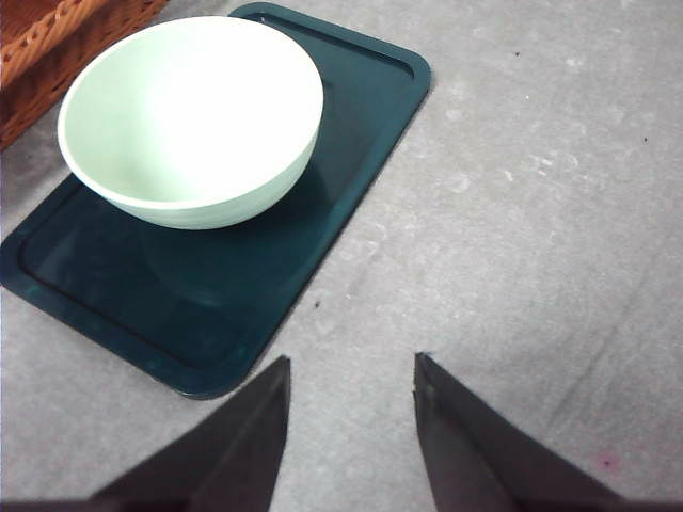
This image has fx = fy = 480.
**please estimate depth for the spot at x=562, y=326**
10.0 in

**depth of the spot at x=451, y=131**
12.4 in

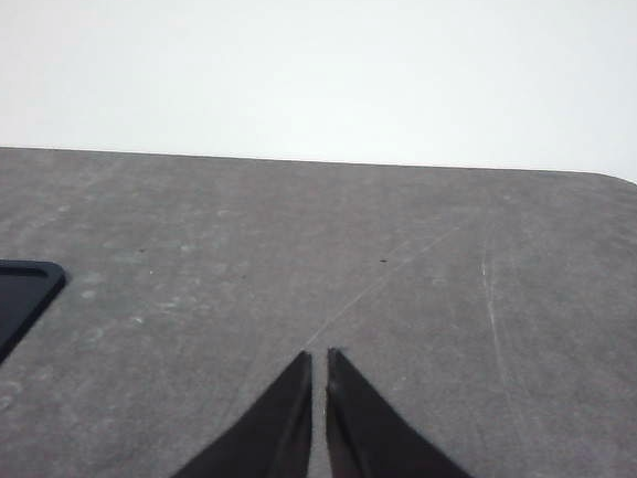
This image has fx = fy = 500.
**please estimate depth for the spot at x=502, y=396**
12.6 in

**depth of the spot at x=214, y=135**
28.1 in

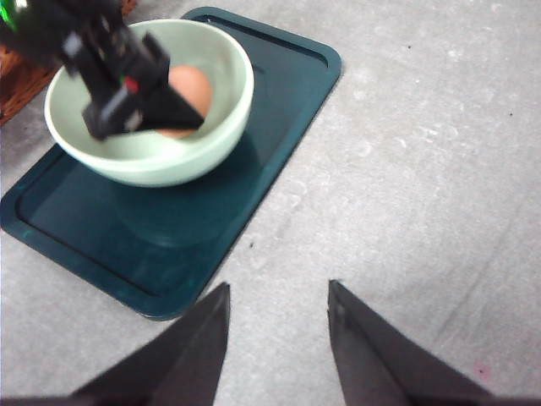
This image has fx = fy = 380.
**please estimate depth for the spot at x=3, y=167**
11.4 in

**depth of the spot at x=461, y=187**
11.1 in

